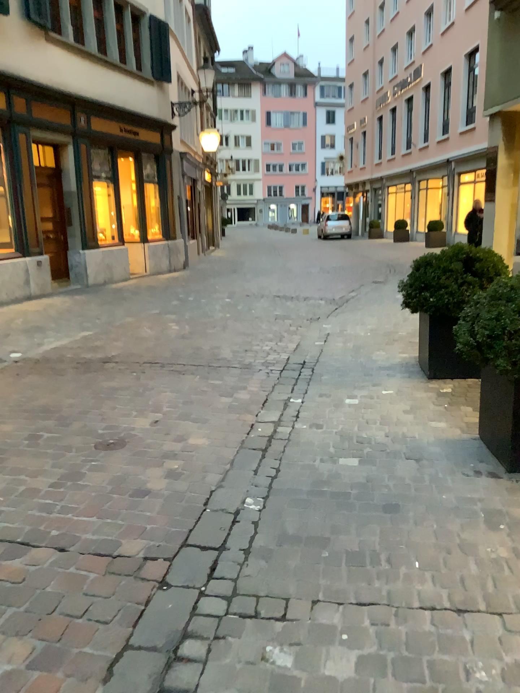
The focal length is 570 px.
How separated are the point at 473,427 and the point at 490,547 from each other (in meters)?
1.27

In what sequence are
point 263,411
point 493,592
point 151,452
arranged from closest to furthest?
point 493,592 → point 151,452 → point 263,411

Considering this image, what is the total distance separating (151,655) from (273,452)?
5.07ft

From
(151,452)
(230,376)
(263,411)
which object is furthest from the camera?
(230,376)

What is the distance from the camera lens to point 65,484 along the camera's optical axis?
2.74 meters

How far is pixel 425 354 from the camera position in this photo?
14.8ft

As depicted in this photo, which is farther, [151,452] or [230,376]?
[230,376]

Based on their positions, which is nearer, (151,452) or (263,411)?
(151,452)

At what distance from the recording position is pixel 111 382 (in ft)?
14.4

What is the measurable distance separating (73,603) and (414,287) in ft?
11.2

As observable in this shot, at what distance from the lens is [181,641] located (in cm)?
176

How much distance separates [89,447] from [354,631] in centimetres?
189

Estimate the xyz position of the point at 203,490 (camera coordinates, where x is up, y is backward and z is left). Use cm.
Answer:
(-72, -274, 27)

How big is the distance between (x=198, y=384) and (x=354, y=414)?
1.26 metres

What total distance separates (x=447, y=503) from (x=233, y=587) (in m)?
1.05

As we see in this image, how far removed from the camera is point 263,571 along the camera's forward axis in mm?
2107

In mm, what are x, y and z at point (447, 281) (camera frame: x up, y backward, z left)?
(416, -4160, -1362)

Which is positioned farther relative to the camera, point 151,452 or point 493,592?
point 151,452

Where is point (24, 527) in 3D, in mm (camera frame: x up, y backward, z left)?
(-778, -2363, 965)

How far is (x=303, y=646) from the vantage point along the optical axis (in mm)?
1728

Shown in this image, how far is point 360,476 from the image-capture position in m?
2.84

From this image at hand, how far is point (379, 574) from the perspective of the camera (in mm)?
2049

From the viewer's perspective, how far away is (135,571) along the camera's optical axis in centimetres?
211
